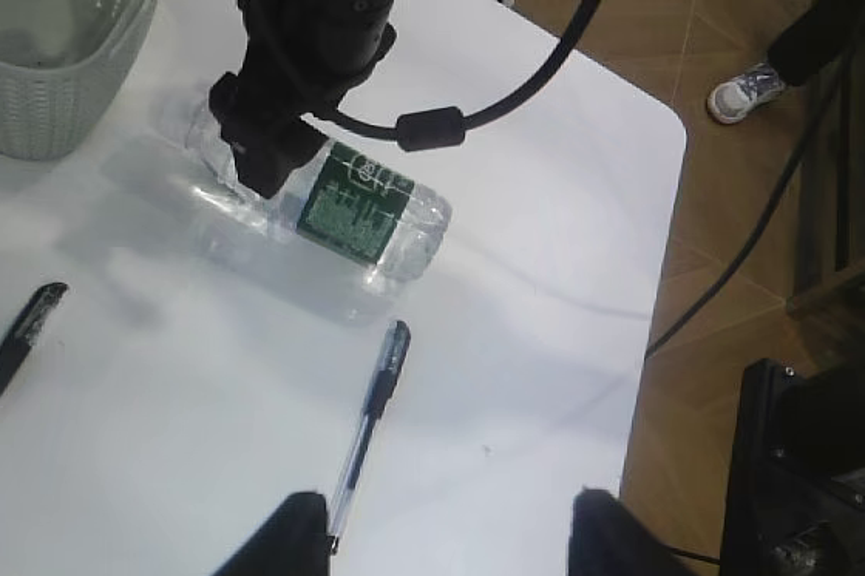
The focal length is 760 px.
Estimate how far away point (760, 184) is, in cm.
221.3
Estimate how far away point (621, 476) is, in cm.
51.7
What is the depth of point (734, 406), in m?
1.80
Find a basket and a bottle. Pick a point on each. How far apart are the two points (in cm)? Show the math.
Basket: pixel (36, 70), depth: about 35.4 cm
Bottle: pixel (340, 201), depth: about 45.5 cm
Gap in the image plane: about 13.4 cm
Depth gap = 45.5 - 35.4 = 10.1 cm
Total distance = sqrt(gap in the image plane^2 + depth gap^2) = sqrt(13.4^2 + 10.1^2) = 16.8 cm
